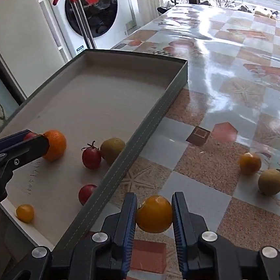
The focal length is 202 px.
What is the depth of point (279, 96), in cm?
24.7
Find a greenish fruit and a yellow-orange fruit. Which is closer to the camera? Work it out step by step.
Greenish fruit: at (271, 182), depth ≈ 16.1 cm
Yellow-orange fruit: at (154, 214), depth ≈ 10.4 cm
Compare the depths: 10.4 < 16.1
Closer to the camera: yellow-orange fruit
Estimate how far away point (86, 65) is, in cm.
35.1
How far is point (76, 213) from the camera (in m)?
0.188
